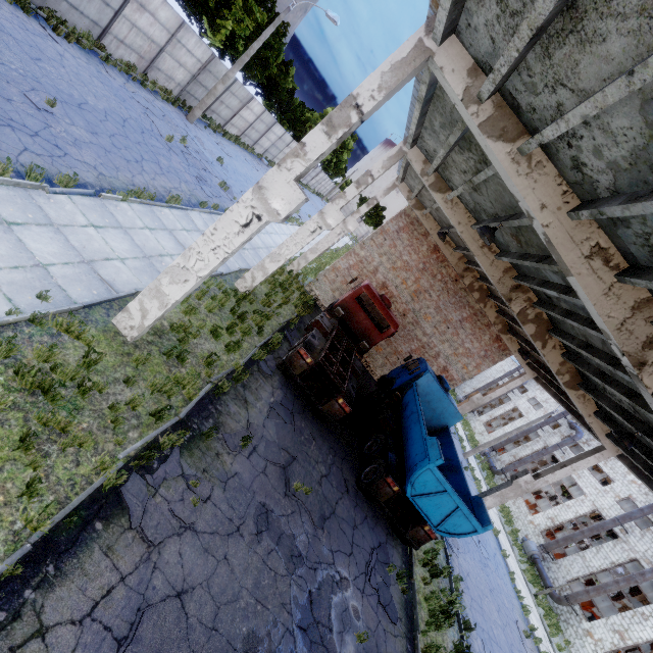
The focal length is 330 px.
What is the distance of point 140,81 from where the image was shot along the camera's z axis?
1756 centimetres

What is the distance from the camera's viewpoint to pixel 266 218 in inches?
232

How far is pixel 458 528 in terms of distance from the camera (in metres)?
10.1

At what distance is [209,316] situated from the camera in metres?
10.1

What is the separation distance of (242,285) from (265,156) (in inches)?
1147

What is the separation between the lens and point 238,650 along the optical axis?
529 centimetres

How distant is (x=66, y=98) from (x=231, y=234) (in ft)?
32.6

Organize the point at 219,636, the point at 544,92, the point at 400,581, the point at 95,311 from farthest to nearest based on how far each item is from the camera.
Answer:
1. the point at 400,581
2. the point at 95,311
3. the point at 219,636
4. the point at 544,92

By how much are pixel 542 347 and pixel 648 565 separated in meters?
24.7

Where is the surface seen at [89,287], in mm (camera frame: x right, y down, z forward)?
(-5114, -847, 7039)

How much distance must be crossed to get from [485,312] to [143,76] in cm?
2269

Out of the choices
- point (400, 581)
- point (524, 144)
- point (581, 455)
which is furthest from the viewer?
point (581, 455)

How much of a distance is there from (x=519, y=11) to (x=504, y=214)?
5.33m

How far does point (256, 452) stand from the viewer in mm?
8289

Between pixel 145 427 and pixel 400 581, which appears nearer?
pixel 145 427

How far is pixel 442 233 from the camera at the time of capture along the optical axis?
47.0 ft

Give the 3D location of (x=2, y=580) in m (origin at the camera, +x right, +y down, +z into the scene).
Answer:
(-3.69, 2.89, 3.72)

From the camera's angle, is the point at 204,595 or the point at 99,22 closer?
the point at 204,595

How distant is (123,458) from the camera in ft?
18.3

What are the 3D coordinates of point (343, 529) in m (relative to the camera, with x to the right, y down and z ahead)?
(0.48, 5.81, 9.37)

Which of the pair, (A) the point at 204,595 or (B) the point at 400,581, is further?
(B) the point at 400,581

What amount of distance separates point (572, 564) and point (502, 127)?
113 ft

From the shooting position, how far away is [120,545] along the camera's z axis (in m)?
4.82
